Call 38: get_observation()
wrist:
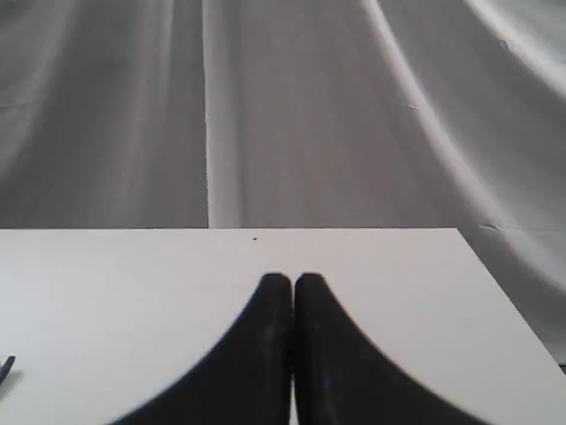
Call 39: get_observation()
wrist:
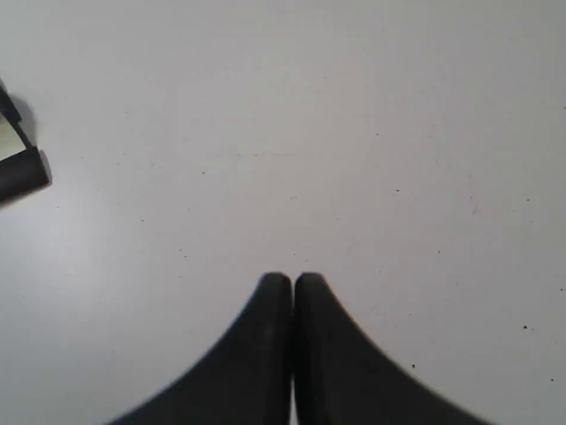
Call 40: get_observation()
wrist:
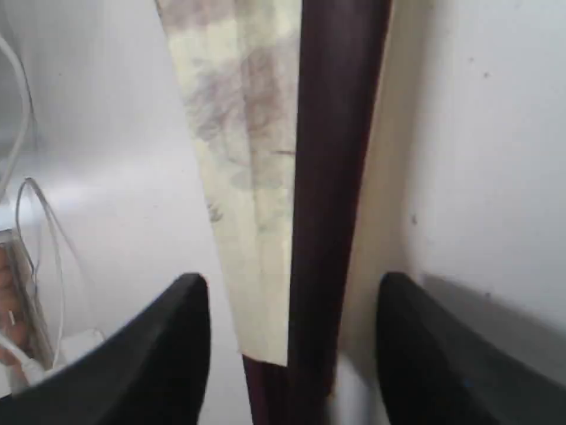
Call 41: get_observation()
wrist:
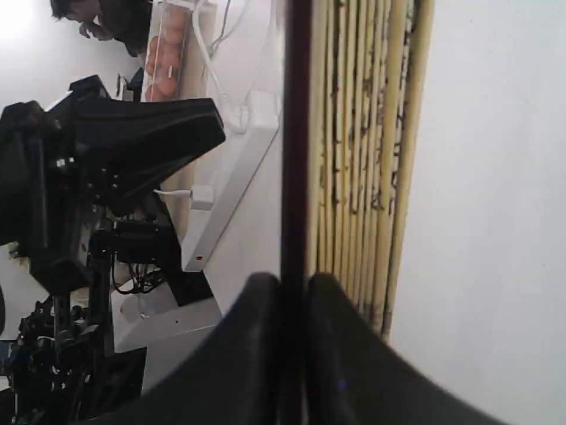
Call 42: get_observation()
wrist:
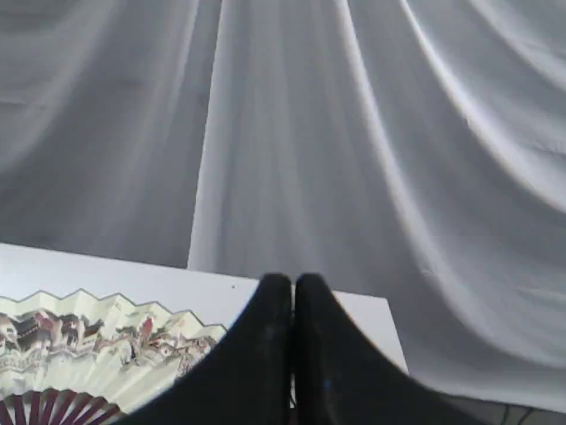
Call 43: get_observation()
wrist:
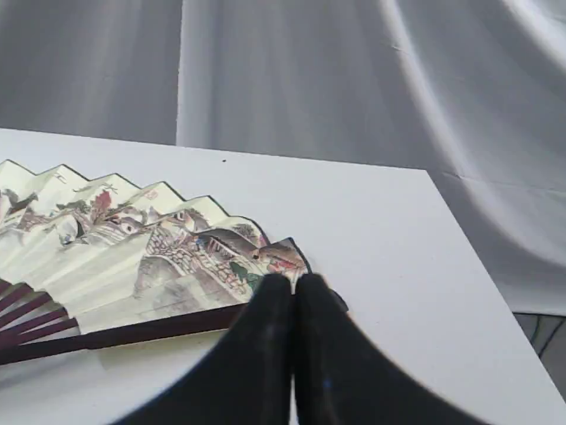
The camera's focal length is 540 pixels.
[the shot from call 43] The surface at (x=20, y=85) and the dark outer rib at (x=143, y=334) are 1.26 m apart.
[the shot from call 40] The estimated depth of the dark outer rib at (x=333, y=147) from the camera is 0.11 m.
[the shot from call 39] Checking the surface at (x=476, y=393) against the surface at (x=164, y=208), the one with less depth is the surface at (x=476, y=393).
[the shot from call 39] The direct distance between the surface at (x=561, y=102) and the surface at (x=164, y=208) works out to 0.28 m.
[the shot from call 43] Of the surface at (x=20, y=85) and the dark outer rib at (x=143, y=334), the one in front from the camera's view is the dark outer rib at (x=143, y=334).
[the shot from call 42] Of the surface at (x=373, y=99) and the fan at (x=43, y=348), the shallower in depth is the fan at (x=43, y=348).
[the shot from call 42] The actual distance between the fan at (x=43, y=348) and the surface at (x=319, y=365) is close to 0.71 m.
